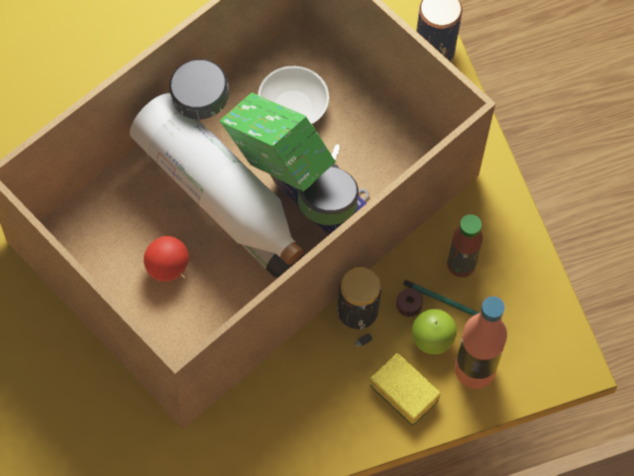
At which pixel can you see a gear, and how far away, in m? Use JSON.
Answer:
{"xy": [411, 297], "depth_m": 2.521}

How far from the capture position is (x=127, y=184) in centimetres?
260.3

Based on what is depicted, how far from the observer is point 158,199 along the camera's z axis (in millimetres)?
2593

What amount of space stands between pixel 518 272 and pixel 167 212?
20.96 inches

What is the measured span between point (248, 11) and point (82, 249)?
434mm

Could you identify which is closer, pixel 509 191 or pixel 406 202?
pixel 406 202

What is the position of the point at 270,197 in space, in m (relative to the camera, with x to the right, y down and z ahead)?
(-0.066, -0.057, 2.448)

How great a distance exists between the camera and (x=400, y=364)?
2.46 meters

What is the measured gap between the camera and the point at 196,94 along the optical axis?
2475 mm

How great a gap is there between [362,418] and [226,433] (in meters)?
0.20

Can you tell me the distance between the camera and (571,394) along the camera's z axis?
8.128 ft

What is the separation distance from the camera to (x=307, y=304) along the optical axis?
8.055 feet

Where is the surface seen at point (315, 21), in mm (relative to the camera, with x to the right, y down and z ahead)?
(-2, -341, 2704)

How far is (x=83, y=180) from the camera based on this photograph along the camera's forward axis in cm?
258.7

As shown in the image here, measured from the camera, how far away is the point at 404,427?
2450 millimetres

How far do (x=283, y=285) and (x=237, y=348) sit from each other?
0.12 metres

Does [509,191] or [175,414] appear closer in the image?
[175,414]

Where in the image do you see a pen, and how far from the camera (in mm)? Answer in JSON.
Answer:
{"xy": [441, 297], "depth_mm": 2528}

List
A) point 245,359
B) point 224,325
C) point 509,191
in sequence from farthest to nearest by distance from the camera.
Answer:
point 509,191 > point 245,359 > point 224,325
